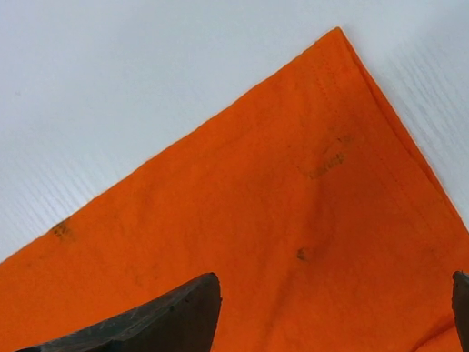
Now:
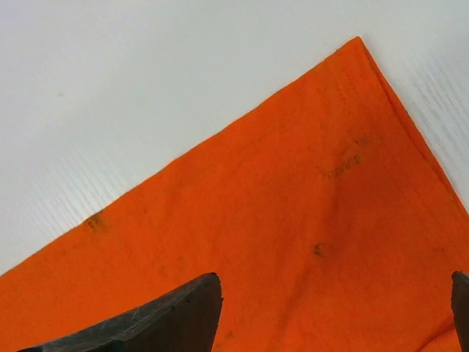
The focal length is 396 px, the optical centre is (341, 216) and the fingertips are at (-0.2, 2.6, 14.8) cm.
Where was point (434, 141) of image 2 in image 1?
[421, 137]
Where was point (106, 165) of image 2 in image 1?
[72, 169]
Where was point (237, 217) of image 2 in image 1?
[215, 222]
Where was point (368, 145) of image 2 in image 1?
[351, 143]
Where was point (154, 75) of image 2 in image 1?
[120, 72]
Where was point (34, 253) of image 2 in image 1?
out of view
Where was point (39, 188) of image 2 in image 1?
out of view
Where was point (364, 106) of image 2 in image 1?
[346, 102]
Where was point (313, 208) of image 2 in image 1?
[295, 211]
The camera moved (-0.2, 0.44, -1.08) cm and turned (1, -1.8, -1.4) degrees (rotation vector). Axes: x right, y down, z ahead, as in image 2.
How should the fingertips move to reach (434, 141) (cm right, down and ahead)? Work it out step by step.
In image 1: (421, 137)
Lens distortion: small
Without the rotation = (421, 137) rotated by (-1, 1.8, 1.4) degrees = (436, 146)
Disparity in y = 146 - 141 = 5 px, too small to triangulate
Depth by eye ≈ 20.4 cm
Right of the camera = (x - centre x) × depth / focal length = (434 - 341) × 20.4 / 396 = 4.8 cm
Down from the camera = (y - centre y) × depth / focal length = (141 - 216) × 20.4 / 396 = -3.9 cm
From the fingertips = (right, down, depth) - fingertips = (4.8, -3.9, 20.4) - (-0.2, 2.6, 14.8) = (5.0, -6.5, 5.6) cm
Would closing now pinch that exact spot? no
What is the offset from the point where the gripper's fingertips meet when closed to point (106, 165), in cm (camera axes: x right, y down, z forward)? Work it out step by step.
In image 1: (72, 169)
Lens distortion: small
Without the rotation = (72, 169) rotated by (-1, 1.8, 1.4) degrees = (91, 171)
Disparity in x = 91 - 106 = -15 px
Pixels from centre = 91 - 341 = -250 px
Depth = (focal length × move right - pixels from centre × move ahead) / disparity = (396 × (-0.2) - (-250) × (-1.08)) / (-15) = (-79.2 - 270) / (-15) = -349.2 / (-15) = 23.3 cm
Right of the camera = (x - centre x) × depth / focal length = (106 - 341) × 23.3 / 396 = -13.8 cm
Down from the camera = (y - centre y) × depth / focal length = (165 - 216) × 23.3 / 396 = -3.0 cm
From the fingertips = (right, down, depth) - fingertips = (-13.8, -3.0, 23.3) - (-0.2, 2.6, 14.8) = (-13.6, -5.6, 8.5) cm
Would closing now pinch that exact spot? no
